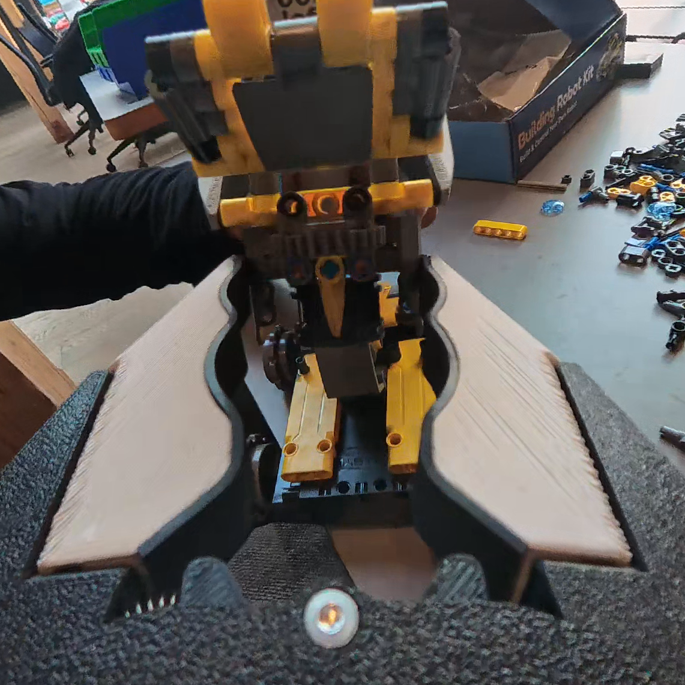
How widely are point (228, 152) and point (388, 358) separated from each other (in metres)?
0.12

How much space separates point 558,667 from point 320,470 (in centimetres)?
16.2

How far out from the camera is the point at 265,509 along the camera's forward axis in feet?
0.77

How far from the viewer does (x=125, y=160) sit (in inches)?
132.38

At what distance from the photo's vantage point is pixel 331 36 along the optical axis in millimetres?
86

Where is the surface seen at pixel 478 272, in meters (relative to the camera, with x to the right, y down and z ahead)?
(0.094, -0.050, 0.336)

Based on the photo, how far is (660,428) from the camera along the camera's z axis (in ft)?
0.74

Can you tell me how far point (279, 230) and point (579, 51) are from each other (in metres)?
0.45

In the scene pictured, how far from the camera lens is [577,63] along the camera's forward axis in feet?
1.33

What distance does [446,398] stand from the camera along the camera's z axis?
0.09 m

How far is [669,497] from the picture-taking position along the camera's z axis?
0.235 feet

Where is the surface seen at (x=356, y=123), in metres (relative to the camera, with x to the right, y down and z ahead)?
(0.003, -0.047, 0.101)

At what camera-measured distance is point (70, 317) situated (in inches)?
75.31

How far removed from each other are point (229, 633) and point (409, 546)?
17.9 cm

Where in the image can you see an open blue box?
(538, 32)
